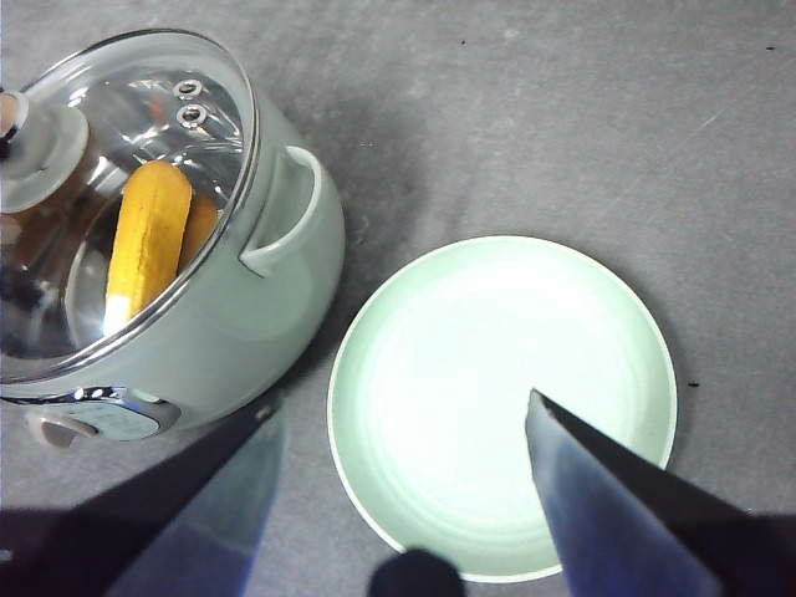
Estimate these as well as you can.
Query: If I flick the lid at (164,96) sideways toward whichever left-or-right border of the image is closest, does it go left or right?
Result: left
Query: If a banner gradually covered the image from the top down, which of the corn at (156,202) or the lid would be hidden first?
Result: the lid
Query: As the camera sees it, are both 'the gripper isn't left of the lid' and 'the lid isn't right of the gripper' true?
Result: yes
